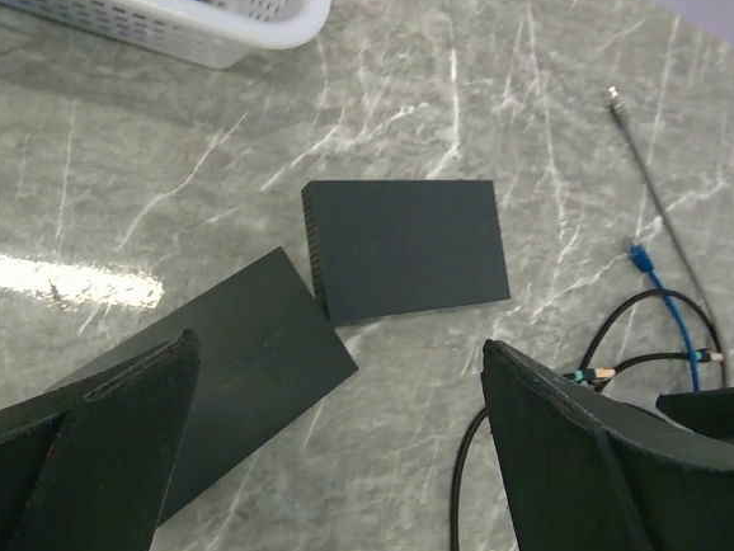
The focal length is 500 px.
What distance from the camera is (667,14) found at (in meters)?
0.599

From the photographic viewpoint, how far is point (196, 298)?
0.300 m

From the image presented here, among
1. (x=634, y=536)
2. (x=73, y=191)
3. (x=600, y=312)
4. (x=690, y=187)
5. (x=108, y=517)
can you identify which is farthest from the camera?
(x=690, y=187)

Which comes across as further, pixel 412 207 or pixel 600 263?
pixel 600 263

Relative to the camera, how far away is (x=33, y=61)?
0.304 m

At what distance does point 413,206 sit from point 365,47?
143 millimetres

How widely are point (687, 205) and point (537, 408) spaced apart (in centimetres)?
57.5

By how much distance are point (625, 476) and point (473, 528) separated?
365mm

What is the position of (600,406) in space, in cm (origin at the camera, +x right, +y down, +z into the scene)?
(4.3, 2.4, 9.2)

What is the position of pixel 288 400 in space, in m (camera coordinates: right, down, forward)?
(-0.050, 0.080, 0.315)

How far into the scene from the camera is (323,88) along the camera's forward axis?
387mm

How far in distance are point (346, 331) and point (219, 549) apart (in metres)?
0.165

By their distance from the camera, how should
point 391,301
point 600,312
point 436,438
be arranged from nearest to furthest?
1. point 391,301
2. point 436,438
3. point 600,312

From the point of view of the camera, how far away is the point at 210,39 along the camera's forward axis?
0.297 m

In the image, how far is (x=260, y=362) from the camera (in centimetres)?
31.1

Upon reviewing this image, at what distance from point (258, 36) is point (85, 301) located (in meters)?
0.185

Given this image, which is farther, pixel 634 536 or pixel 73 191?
pixel 73 191

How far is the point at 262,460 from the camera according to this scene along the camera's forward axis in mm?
327

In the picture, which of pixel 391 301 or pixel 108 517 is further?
pixel 391 301

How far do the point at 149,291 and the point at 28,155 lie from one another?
107 mm

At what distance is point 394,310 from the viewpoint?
0.357 metres

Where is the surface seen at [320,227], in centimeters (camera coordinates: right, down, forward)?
(-3.2, -3.3, 34.3)

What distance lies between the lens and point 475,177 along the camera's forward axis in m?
0.439
